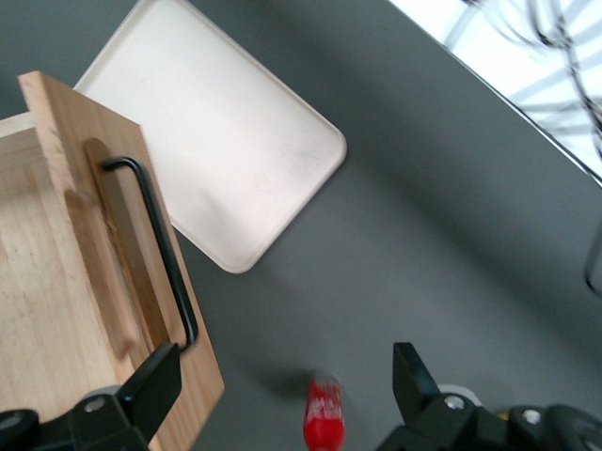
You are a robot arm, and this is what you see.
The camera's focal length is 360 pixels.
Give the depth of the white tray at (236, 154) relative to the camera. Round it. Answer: roughly 55 cm
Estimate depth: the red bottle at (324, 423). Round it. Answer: roughly 44 cm
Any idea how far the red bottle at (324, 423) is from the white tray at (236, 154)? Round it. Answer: roughly 39 cm
